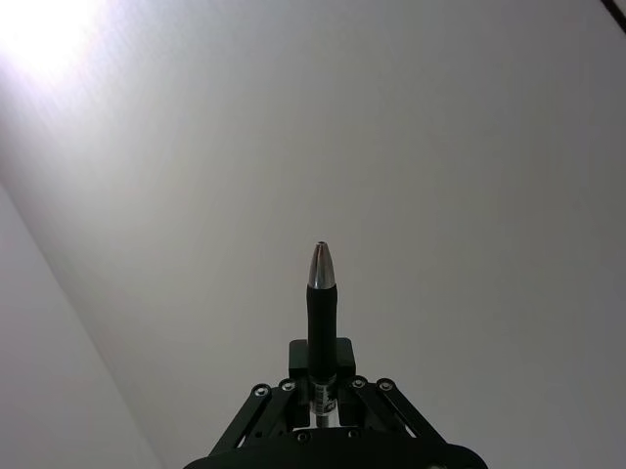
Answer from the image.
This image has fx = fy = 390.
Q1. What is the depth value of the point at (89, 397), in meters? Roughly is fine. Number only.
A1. 0.83

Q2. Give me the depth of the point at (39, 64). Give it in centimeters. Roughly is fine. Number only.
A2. 58

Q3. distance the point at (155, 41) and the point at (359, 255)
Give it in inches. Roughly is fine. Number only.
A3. 13

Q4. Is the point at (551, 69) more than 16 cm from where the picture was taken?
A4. yep

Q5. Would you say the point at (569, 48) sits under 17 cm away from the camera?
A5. nope

